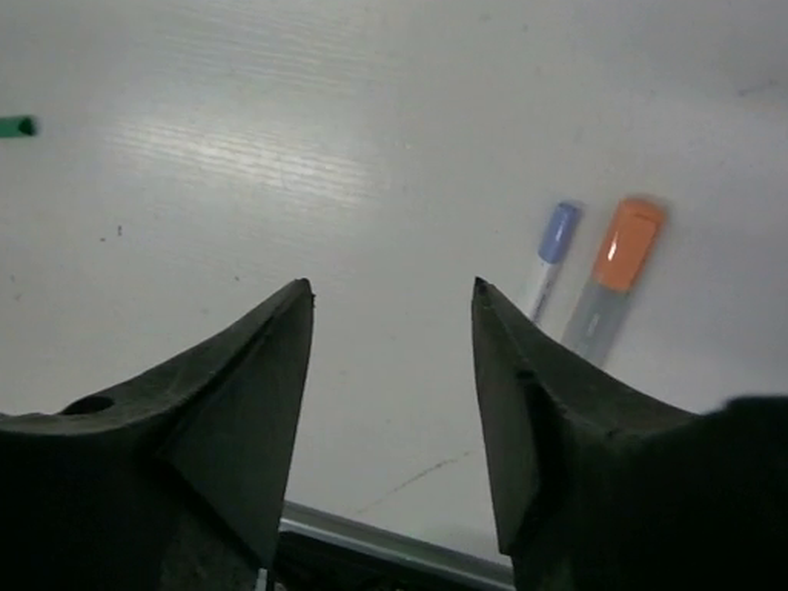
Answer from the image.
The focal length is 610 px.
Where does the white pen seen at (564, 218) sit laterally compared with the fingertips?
Should be 85 millimeters to the right.
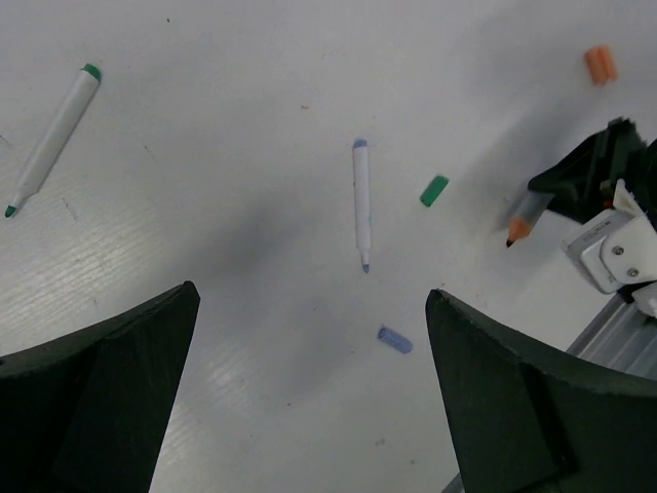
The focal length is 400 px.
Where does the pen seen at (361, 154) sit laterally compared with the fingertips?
Should be 33 millimeters to the right.
